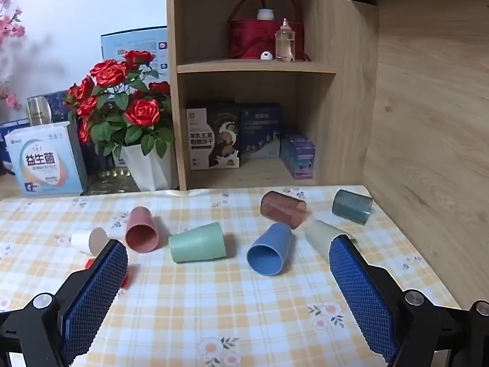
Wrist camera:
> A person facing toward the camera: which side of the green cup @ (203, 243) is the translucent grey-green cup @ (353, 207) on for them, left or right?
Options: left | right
left
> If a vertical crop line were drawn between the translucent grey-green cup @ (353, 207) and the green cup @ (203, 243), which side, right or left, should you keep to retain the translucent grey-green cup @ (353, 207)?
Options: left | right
right
